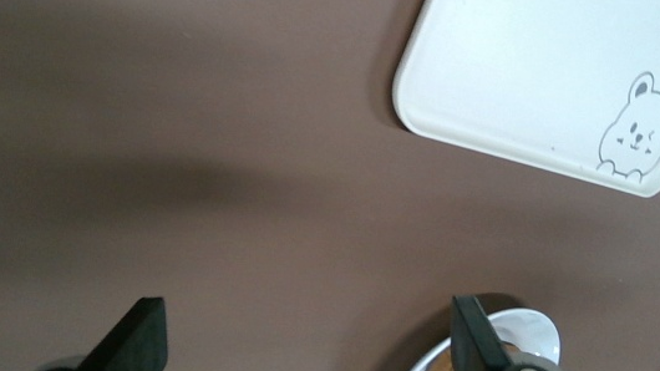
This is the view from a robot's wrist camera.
Is 80 cm more than the distance from the fingertips to the round white plate seen at (526, 329)? Reply YES or NO.
Answer: YES
